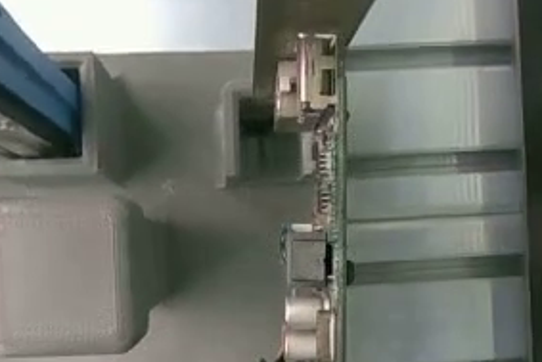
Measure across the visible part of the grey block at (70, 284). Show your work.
Physical size ≈ 2.9 cm
Edge pixels: (67, 192), (73, 355)
Size in pixels = √((73 − 67)² + (355 − 192)²) = 163 px
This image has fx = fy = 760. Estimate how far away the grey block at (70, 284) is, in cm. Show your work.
Depth = focal length × physical size / size in pixels = 760 × 2.9 / 163 = 13.5 cm
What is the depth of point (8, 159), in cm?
23.6
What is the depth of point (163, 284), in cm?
27.4
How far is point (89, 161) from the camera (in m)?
0.237
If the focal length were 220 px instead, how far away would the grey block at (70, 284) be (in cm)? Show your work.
Depth = focal length × physical size / size in pixels = 220 × 2.9 / 163 = 3.9 cm
